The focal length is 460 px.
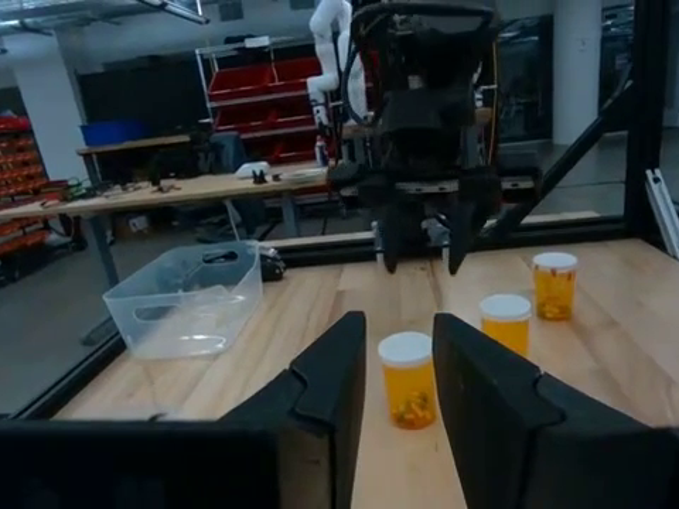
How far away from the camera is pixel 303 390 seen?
0.222 feet

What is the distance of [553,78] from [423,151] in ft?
16.96

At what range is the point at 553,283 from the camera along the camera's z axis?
47.9cm

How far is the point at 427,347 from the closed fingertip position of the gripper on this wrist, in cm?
25.2

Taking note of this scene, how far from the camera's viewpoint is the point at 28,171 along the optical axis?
480.7 cm

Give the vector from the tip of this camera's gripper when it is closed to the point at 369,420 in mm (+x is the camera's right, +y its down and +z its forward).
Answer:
(9, 118, 270)

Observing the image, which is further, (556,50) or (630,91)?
(556,50)

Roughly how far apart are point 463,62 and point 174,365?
0.42m

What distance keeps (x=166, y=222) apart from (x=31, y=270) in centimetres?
132.3

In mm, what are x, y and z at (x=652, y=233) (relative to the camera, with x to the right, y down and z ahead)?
(477, -31, 666)

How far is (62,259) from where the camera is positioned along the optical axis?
188.24 inches

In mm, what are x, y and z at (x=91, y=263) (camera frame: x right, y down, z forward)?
(-2366, 89, 4491)

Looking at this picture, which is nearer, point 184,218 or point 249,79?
point 249,79

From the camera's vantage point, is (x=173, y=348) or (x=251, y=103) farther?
(x=251, y=103)

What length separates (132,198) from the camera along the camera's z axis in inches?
94.37

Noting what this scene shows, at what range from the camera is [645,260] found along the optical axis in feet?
1.99

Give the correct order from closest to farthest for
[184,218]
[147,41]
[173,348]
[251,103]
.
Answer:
[173,348] < [251,103] < [184,218] < [147,41]

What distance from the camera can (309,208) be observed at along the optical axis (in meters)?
3.98

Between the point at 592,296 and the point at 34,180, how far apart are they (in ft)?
18.35

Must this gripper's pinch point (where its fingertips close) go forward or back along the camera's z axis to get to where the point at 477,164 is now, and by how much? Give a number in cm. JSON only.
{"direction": "forward", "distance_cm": 25.3}

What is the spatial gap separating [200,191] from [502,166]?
2.19 metres

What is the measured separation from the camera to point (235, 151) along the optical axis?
308.0 centimetres

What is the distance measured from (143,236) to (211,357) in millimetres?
4280

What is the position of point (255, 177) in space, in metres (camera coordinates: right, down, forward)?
(-0.429, -0.396, 2.385)

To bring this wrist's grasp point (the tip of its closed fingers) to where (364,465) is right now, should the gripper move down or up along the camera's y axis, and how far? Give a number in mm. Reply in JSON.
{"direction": "down", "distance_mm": 134}

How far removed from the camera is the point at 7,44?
16.476ft

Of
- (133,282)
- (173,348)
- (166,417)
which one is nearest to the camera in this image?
(166,417)
